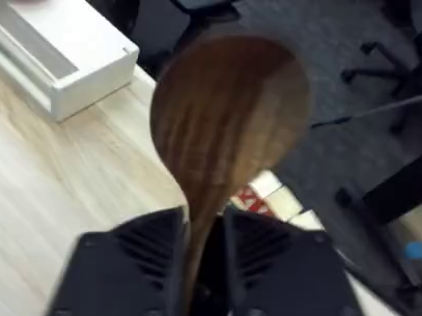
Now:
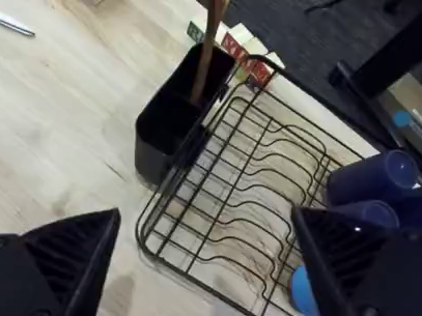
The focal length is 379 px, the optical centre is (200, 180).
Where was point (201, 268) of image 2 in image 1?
out of view
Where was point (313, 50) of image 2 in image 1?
[319, 166]
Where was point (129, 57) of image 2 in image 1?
[93, 201]
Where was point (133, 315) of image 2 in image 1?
out of view
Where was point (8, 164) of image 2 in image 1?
out of view
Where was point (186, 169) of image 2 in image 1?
out of view
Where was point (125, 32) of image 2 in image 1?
[95, 163]
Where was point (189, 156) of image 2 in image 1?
out of view
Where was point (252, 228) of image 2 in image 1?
out of view
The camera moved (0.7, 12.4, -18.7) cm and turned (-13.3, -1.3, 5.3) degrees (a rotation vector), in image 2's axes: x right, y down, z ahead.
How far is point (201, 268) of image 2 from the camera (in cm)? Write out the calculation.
Same point in image 1: out of view, so can't triangulate
Depth ≈ 48.4 cm
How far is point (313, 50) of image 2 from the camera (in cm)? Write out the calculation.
Same point in image 1: (319, 166)
Lens distortion: small
Corrected for the turn = (319, 166) rotated by (13.3, 1.3, -5.3) degrees = (327, 63)
Disparity in x = 327 - 313 = 14 px
Pixels from centre = 327 - 200 = 127 px
Depth = (focal length · move right - pixels from centre · move ahead) / disparity = (379 · 0.7 - 127 · (-18.7)) / 14 = (265.3 - (-2374.9)) / 14 = 2640.2 / 14 = 188.6 cm
